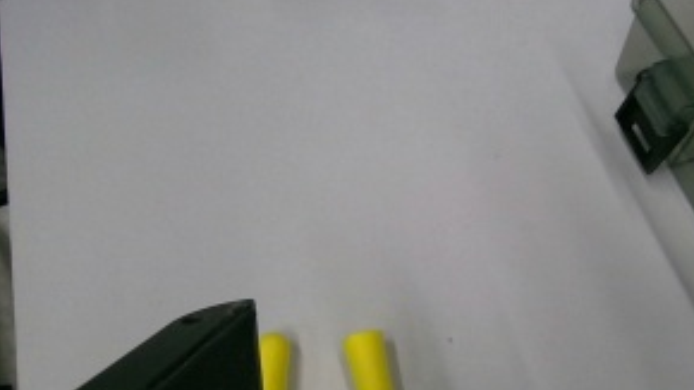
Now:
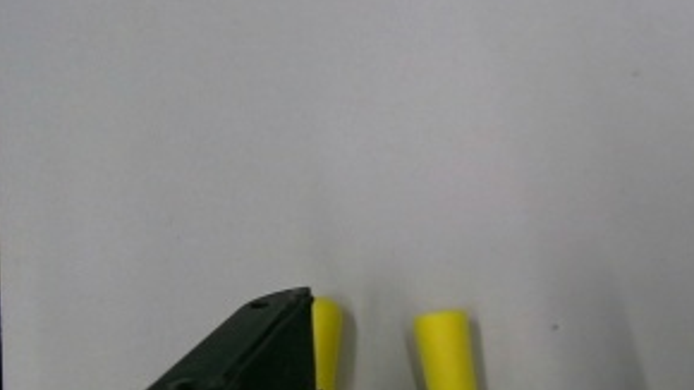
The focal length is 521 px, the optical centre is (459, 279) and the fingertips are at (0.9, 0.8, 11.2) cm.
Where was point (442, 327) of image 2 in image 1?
[364, 343]
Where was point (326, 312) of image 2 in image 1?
[276, 343]
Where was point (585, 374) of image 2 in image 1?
[476, 372]
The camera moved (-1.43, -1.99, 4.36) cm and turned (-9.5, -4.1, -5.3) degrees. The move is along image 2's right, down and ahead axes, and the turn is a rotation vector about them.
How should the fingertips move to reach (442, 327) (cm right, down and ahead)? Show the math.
Same point in image 1: (364, 343)
Lens distortion: small
Without the rotation = (364, 343) rotated by (9.5, 4.1, 5.3) degrees = (401, 249)
Parallax in y = 249 - 327 = -78 px
Pixels from centre = 249 - 279 = -30 px
Depth = (focal length × move down - pixels from centre × move ahead) / parallax = (521 × (-1.99) - (-30) × 4.36) / (-78) = (-1036.79 - (-130.8)) / (-78) = -905.99 / (-78) = 11.6 cm
Right of the camera = (x - centre x) × depth / focal length = (442 - 459) × 11.6 / 521 = -0.4 cm
Down from the camera = (y - centre y) × depth / focal length = (327 - 279) × 11.6 / 521 = 1.1 cm
From the fingertips = (right, down, depth) - fingertips = (-0.4, 1.1, 11.6) - (0.9, 0.8, 11.2) = (-1.3, 0.3, 0.4) cm
Would closing now pinch that exact spot? yes
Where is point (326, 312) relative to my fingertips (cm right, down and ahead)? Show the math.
Same point in image 1: (276, 343)
Lens distortion: small
Without the rotation = (276, 343) rotated by (9.5, 4.1, 5.3) degrees = (317, 241)
Parallax in y = 241 - 312 = -71 px
Pixels from centre = 241 - 279 = -38 px
Depth = (focal length × move down - pixels from centre × move ahead) / parallax = (521 × (-1.99) - (-38) × 4.36) / (-71) = (-1036.79 - (-165.68)) / (-71) = -871.11 / (-71) = 12.3 cm
Right of the camera = (x - centre x) × depth / focal length = (326 - 459) × 12.3 / 521 = -3.1 cm
Down from the camera = (y - centre y) × depth / focal length = (312 - 279) × 12.3 / 521 = 0.8 cm
From the fingertips = (right, down, depth) - fingertips = (-3.1, 0.8, 12.3) - (0.9, 0.8, 11.2) = (-4.0, 0.0, 1.1) cm
Would closing now pinch that exact spot? maybe
